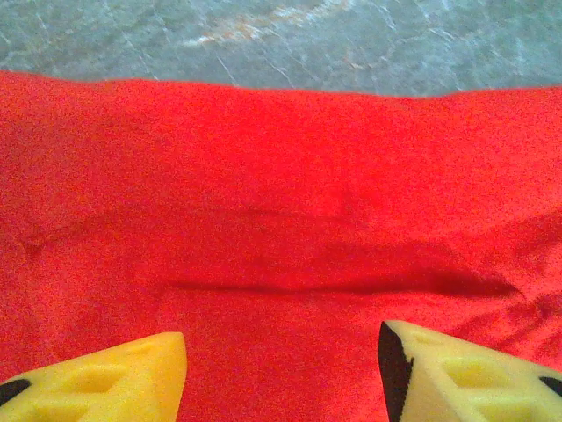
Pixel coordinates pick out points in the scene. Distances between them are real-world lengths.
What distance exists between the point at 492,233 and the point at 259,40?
0.427 ft

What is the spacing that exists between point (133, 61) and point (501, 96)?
0.159 m

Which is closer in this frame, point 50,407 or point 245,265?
point 50,407

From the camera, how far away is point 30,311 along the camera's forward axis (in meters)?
0.141

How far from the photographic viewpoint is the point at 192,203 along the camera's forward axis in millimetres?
140

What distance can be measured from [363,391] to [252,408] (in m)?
0.047

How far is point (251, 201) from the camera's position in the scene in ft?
0.461

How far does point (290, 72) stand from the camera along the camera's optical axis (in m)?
0.147

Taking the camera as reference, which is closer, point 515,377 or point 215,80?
point 515,377

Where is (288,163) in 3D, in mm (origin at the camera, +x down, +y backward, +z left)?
(-20, -141, -5)

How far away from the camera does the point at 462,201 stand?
5.79 inches

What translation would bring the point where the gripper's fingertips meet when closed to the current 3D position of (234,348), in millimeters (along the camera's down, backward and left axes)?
(22, -50, 19)

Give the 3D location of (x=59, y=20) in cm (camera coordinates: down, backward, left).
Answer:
(-7.8, -14.0, 8.9)

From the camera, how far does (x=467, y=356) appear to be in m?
0.071

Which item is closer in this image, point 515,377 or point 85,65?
point 515,377

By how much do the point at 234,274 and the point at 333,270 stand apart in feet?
0.137

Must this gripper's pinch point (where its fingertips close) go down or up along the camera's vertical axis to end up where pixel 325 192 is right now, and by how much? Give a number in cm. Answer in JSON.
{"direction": "up", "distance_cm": 4.3}

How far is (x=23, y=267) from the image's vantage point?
0.140m

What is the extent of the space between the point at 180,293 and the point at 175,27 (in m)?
0.111

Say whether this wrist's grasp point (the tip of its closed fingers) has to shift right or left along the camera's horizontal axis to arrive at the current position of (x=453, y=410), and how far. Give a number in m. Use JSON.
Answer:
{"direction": "right", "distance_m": 0.027}

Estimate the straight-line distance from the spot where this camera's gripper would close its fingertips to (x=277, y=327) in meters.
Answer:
0.053

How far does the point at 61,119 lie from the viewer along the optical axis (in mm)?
135

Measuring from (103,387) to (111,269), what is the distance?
7.6cm

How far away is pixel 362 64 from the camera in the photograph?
0.148m

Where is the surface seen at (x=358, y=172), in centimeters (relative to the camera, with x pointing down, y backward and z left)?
(-1.6, -14.5, -3.4)
